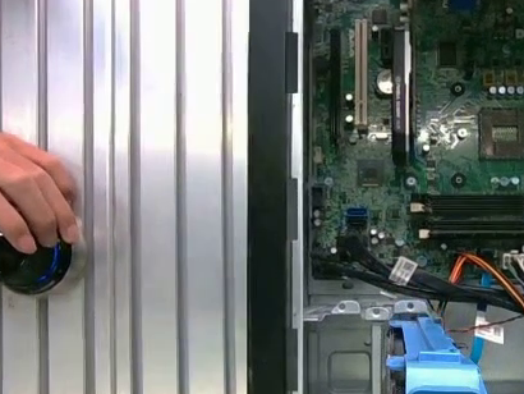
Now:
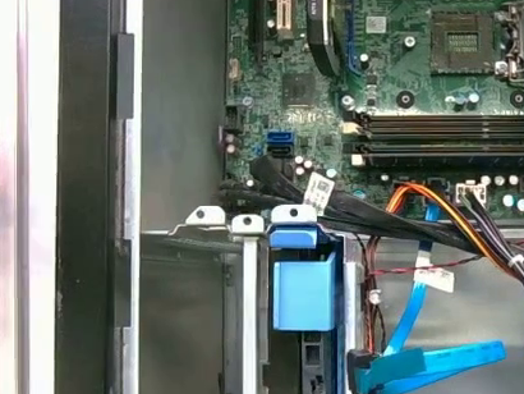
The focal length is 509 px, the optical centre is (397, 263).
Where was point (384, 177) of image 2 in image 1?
[443, 246]
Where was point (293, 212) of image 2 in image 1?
[409, 306]
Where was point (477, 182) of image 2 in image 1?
[519, 251]
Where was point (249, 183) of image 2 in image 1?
[333, 250]
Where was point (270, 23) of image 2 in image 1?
[348, 118]
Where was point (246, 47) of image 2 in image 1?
[326, 136]
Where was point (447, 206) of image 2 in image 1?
[500, 276]
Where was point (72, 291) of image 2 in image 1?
[259, 367]
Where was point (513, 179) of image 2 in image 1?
out of view
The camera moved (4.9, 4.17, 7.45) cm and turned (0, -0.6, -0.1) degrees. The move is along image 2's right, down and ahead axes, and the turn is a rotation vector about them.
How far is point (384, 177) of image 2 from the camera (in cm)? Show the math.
In image 1: (443, 246)
Lens distortion: small
With the camera's turn undone = (443, 246) rotated by (0, 0.6, 0.1) degrees = (448, 246)
Parallax in y = 246 - 177 = 69 px
Pixels from centre = 246 - 263 = -17 px
Depth = (focal length × move down - pixels from centre × move ahead) / parallax = (509 × 4.17 - (-17) × 7.45) / 69 = (2122.53 - (-126.65)) / 69 = 2249.18 / 69 = 32.6 cm
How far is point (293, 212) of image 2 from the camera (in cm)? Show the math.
In image 1: (409, 306)
Lens distortion: small
With the camera's turn undone = (409, 306) rotated by (0, 0.6, 0.1) degrees = (414, 306)
Parallax in x = 414 - 293 = 121 px
Pixels from centre = 414 - 397 = 17 px
Depth = (focal length × move right - pixels from centre × move ahead) / parallax = (509 × 4.9 - 17 × 7.45) / 121 = (2494.1 - 126.65) / 121 = 2367.45 / 121 = 19.6 cm
